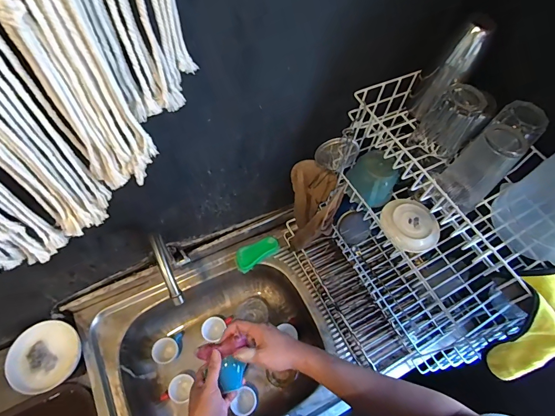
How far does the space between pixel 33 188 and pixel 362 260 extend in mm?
731

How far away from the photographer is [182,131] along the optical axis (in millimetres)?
562

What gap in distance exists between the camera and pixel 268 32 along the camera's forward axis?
1.636 ft

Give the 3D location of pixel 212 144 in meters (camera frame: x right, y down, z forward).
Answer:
(-0.115, -0.112, 0.618)

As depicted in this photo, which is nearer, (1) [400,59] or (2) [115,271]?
(1) [400,59]

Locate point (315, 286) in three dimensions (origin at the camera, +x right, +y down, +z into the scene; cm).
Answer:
(9.9, 20.7, 89.8)

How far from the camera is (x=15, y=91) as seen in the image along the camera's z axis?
0.344 m

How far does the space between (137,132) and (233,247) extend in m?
0.584

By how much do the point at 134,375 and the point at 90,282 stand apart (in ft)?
0.884

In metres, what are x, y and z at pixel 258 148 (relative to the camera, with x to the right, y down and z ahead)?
(-0.037, -0.116, 0.687)

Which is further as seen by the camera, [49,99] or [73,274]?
[73,274]

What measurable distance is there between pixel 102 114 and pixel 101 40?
7.5 cm

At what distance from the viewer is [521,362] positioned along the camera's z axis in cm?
49.6

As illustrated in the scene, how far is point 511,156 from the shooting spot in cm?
45.7

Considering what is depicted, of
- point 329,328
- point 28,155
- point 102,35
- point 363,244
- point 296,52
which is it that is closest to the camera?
point 102,35

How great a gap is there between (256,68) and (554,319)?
1.742 feet

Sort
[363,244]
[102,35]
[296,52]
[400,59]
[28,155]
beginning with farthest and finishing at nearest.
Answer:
[363,244], [400,59], [296,52], [28,155], [102,35]

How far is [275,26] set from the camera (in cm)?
50.2

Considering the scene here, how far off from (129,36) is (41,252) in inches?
14.14

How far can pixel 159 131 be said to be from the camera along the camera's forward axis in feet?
1.794

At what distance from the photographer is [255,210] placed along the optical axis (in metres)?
0.884

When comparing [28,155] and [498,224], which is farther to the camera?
[498,224]

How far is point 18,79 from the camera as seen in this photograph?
0.337 m
